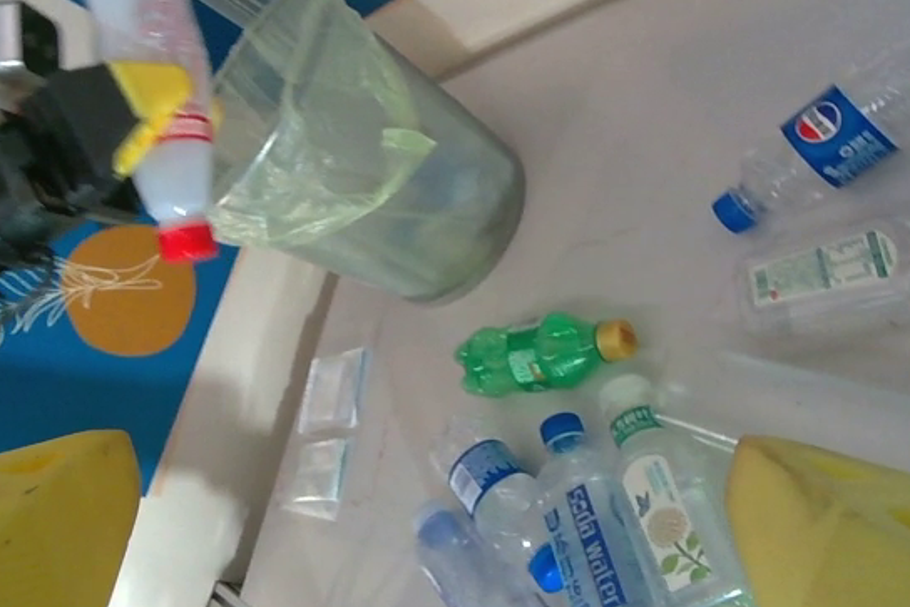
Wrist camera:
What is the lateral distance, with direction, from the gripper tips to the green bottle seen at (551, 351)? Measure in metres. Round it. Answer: Around 0.09 metres right.
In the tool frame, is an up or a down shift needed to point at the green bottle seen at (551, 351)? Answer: The gripper should go down.
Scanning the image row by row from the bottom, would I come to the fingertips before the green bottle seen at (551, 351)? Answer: Yes.
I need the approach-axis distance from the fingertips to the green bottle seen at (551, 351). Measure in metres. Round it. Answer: Something like 0.34 metres.
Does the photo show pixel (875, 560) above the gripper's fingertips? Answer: No.
